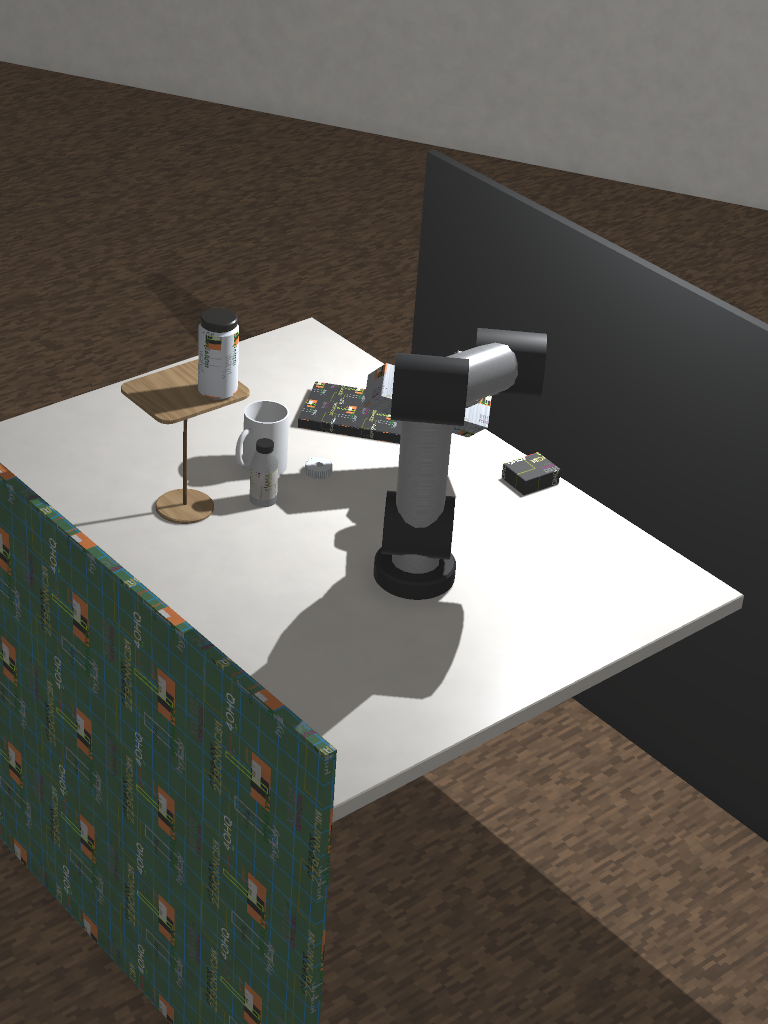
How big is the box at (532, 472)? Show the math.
Physical span: about 9.2 cm
Endpoints: (506, 481), (555, 465)
Span in the image = sqrt((555 - 506)^2 + (481 - 465)^2) = 52 px
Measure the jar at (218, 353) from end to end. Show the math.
Physical span: about 14.8 cm
Endpoints: (218, 308), (218, 399)
Span in the image = 399 - 308 = 91 px
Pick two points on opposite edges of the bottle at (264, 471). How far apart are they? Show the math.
Physical span: about 12.2 cm
Endpoints: (264, 438), (264, 506)
Span in the image = 506 - 438 = 68 px
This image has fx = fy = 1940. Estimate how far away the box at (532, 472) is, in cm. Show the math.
Depth = focal length * physical span / span in the image = 1940 * 9.2 / 52 = 343.2 cm
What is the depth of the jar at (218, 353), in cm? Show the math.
Depth = focal length * physical span / span in the image = 1940 * 14.8 / 91 = 315.5 cm
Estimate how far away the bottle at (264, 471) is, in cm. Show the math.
Depth = focal length * physical span / span in the image = 1940 * 12.2 / 68 = 348.1 cm
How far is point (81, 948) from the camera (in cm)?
346.6
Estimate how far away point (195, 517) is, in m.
3.286
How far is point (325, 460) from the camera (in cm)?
344.6
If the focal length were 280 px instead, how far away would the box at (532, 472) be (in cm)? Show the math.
Depth = focal length * physical span / span in the image = 280 * 9.2 / 52 = 49.5 cm
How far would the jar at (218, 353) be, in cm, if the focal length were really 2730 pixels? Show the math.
Depth = focal length * physical span / span in the image = 2730 * 14.8 / 91 = 444.0 cm
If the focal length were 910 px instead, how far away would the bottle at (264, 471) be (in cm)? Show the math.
Depth = focal length * physical span / span in the image = 910 * 12.2 / 68 = 163.3 cm
